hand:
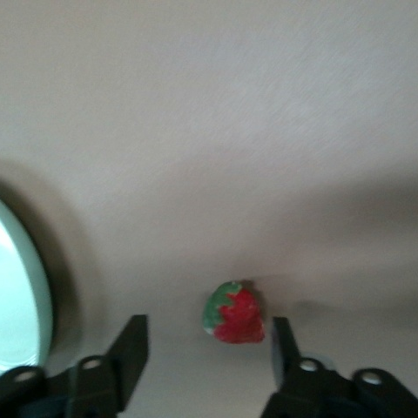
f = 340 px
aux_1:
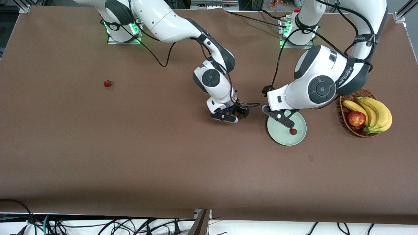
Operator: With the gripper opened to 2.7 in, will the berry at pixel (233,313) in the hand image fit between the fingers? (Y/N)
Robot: Y
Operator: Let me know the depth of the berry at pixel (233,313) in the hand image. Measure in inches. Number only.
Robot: 6.8
